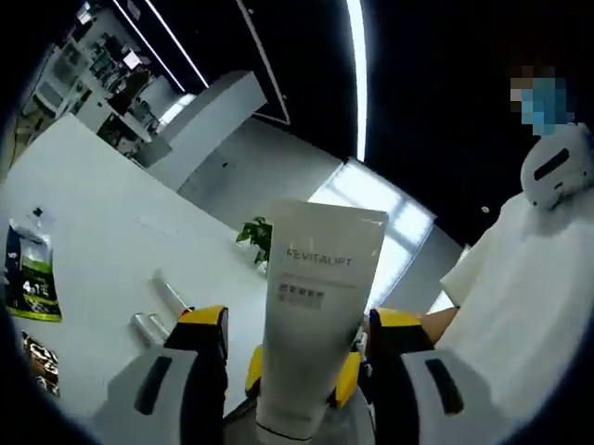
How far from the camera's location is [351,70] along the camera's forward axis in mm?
1738

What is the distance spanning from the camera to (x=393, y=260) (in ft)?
8.114

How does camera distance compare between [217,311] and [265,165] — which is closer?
[217,311]

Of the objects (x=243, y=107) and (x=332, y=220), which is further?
(x=243, y=107)

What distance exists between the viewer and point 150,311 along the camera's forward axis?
10.41 inches

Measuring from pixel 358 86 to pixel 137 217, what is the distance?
203.2 cm

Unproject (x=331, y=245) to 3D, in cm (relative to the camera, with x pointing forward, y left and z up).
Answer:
(8.7, -1.4, -1.0)

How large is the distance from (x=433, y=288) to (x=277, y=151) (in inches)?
134.18

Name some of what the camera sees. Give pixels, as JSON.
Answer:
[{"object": "table", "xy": [83, 232]}]

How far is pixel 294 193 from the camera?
3.028 meters

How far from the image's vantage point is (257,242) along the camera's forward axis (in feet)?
4.048

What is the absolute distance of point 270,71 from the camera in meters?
2.290

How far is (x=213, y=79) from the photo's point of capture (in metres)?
3.340

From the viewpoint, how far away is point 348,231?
3.40 inches

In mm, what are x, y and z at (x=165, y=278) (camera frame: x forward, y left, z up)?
(343, 296, -123)

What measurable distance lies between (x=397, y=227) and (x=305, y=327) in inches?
113.72

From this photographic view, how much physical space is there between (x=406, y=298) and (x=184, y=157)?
382.3 cm
